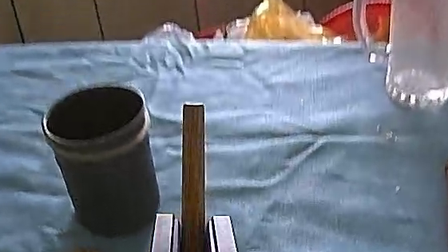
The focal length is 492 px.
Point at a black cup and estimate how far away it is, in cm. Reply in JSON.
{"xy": [106, 166], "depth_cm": 35.8}
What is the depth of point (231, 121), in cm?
51.6
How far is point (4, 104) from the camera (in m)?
0.607
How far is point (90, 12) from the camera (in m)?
1.762
